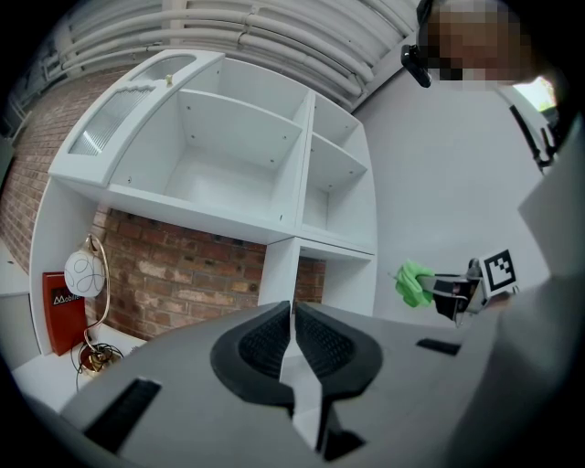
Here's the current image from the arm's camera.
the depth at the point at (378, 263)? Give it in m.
0.69
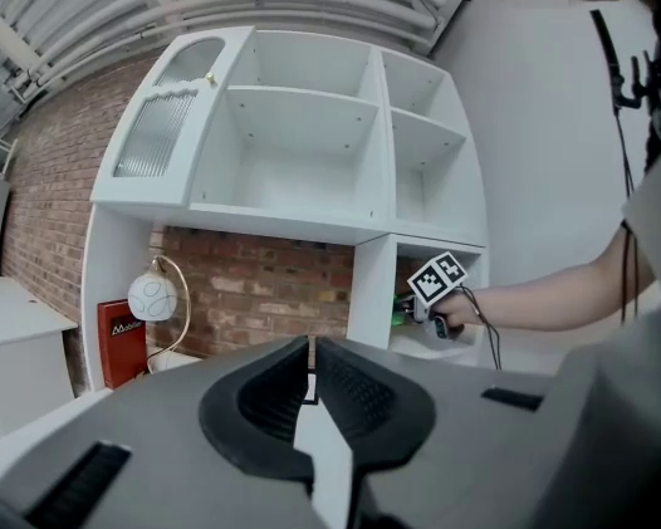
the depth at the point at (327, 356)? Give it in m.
0.10
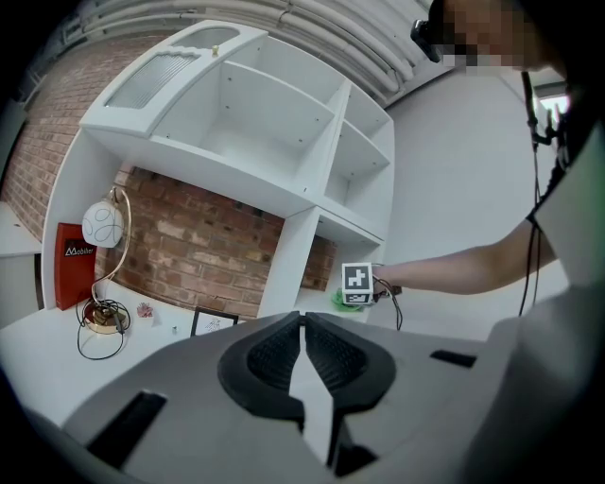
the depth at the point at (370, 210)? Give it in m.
0.53
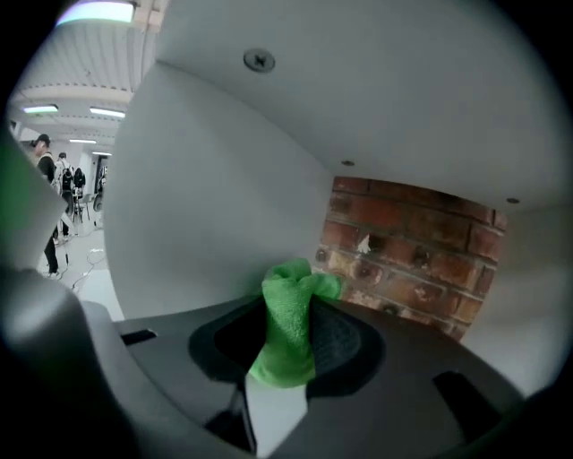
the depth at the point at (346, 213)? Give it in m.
0.26
